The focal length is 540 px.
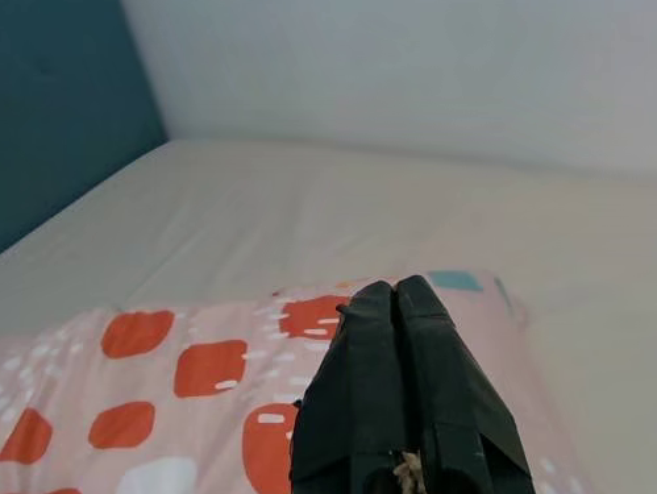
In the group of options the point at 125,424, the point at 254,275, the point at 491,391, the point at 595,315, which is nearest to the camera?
the point at 491,391

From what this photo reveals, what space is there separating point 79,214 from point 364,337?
1071mm

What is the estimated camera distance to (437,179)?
2.907ft

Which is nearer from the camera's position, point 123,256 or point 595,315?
point 595,315

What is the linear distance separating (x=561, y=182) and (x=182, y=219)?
626 millimetres

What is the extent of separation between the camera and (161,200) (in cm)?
99.9

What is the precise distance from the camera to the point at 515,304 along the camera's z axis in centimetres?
63.4

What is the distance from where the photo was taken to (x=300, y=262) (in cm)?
78.7

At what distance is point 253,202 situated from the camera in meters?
0.93

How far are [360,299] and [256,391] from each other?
0.31 m

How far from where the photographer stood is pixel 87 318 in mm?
493

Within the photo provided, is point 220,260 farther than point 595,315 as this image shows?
Yes

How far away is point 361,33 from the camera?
35.61 inches

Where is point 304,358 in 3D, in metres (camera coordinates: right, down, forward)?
(-0.018, 0.084, 0.405)

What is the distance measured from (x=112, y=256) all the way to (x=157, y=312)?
0.45 m

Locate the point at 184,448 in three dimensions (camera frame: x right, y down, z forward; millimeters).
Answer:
(-96, 134, 362)

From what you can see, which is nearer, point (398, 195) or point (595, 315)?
point (595, 315)

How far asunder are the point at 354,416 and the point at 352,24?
0.93 meters

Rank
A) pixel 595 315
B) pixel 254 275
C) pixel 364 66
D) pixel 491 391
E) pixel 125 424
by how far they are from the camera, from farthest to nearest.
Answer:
pixel 364 66 > pixel 254 275 > pixel 595 315 > pixel 125 424 > pixel 491 391

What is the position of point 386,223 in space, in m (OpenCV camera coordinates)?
(0.089, -0.036, 0.821)

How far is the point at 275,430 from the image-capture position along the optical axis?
360mm

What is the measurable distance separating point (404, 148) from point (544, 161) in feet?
0.80

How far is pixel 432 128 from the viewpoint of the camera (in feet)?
3.07
